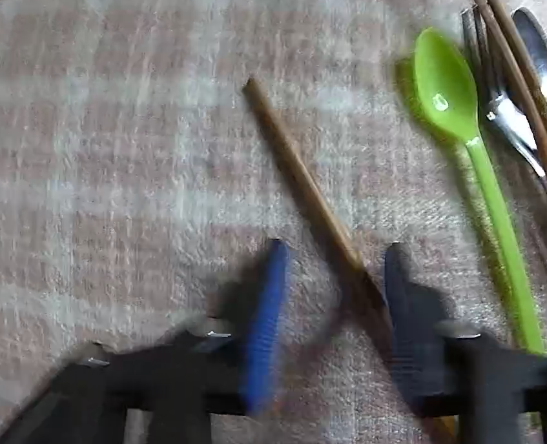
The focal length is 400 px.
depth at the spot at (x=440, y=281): 13.4 centimeters.
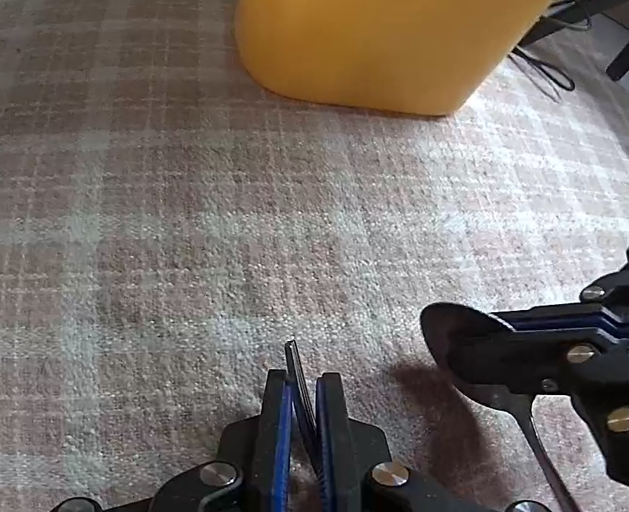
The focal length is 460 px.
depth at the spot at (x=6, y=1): 18.0 centimeters.
